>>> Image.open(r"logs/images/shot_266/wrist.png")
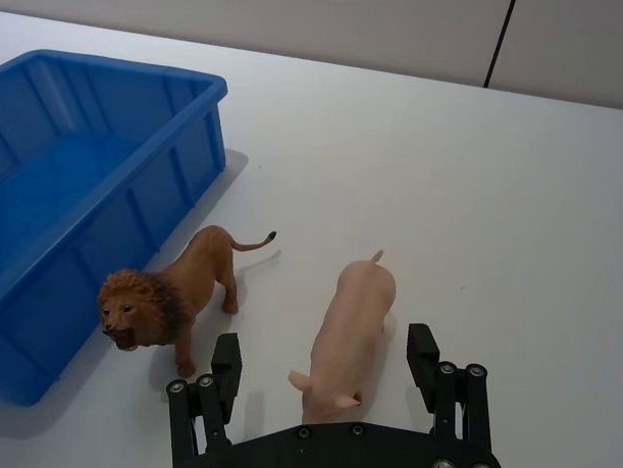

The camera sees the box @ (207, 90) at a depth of 0.282 meters.
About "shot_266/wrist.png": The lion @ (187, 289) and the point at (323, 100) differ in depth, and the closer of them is the lion @ (187, 289).
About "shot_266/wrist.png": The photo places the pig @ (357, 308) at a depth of 0.189 meters.
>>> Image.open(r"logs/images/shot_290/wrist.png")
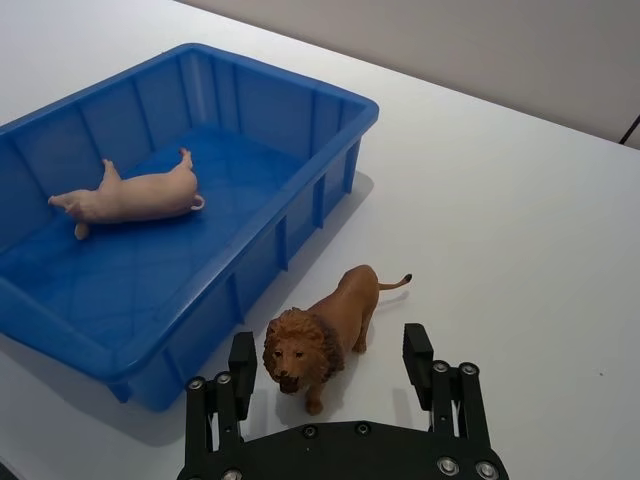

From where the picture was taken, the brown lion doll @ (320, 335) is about 0.159 meters away.
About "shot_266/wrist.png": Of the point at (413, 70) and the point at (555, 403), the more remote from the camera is the point at (413, 70).
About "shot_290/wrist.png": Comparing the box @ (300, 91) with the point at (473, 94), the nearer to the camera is the box @ (300, 91).
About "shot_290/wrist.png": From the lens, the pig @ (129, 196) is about 0.259 meters away.
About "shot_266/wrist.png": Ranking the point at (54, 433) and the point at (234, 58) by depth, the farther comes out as the point at (234, 58).
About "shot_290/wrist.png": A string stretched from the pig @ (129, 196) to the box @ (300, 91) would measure 0.144 meters.
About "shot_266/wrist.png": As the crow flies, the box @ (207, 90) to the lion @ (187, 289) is 0.158 meters.
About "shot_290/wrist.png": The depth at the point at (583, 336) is 0.244 meters.
